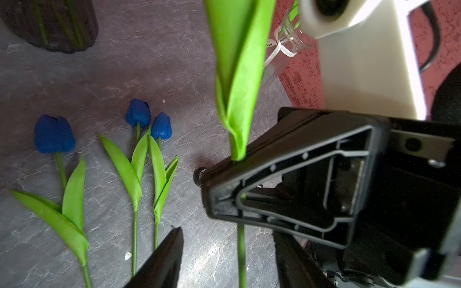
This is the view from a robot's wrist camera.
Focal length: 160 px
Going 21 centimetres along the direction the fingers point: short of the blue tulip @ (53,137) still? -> No
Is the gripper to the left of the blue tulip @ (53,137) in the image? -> No
